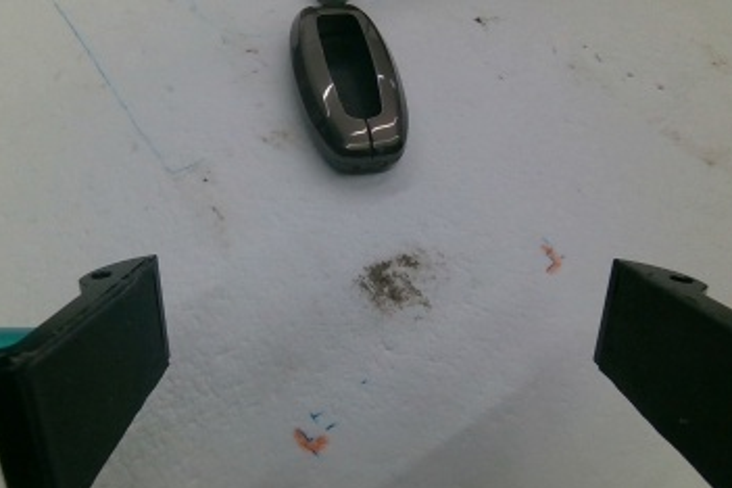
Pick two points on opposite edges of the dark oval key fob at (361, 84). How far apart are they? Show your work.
Physical size ~ 3.8 cm
Opposite edges: (302, 101), (396, 74)
Size in the image = sqrt((396 - 302)**2 + (101 - 74)**2) = 98 px
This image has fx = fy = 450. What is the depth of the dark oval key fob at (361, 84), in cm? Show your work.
Depth = focal length * physical size / size in the image = 450 * 3.8 / 98 = 17.4 cm
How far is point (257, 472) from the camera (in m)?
0.12
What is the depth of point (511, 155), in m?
0.18
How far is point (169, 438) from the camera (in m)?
0.12
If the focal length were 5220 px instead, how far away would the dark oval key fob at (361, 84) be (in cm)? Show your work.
Depth = focal length * physical size / size in the image = 5220 * 3.8 / 98 = 202.4 cm
